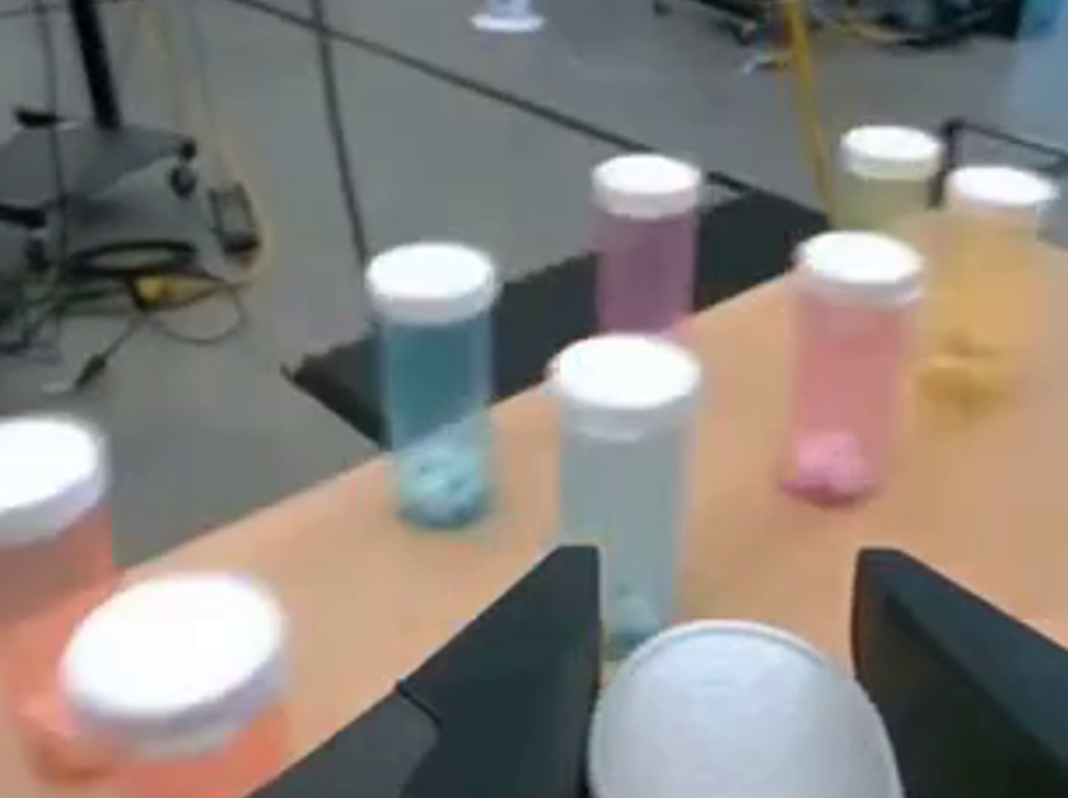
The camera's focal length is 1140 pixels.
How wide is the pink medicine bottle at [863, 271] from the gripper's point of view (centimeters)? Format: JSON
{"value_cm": 2.7}
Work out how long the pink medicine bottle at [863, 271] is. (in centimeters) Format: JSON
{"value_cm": 6.6}
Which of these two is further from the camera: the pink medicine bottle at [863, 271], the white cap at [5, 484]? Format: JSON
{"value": "pink medicine bottle"}
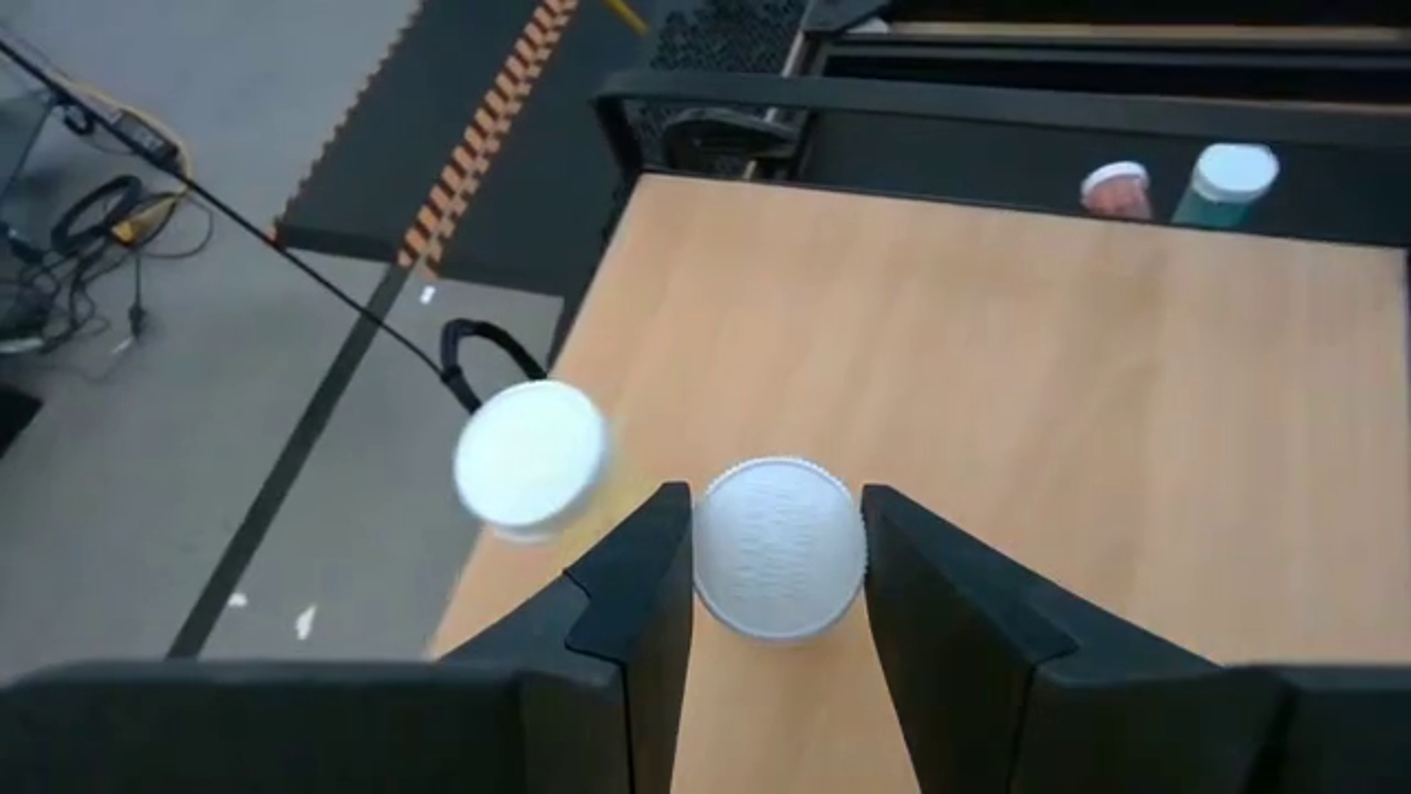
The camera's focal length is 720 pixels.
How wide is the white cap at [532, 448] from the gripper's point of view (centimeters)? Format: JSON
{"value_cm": 2.6}
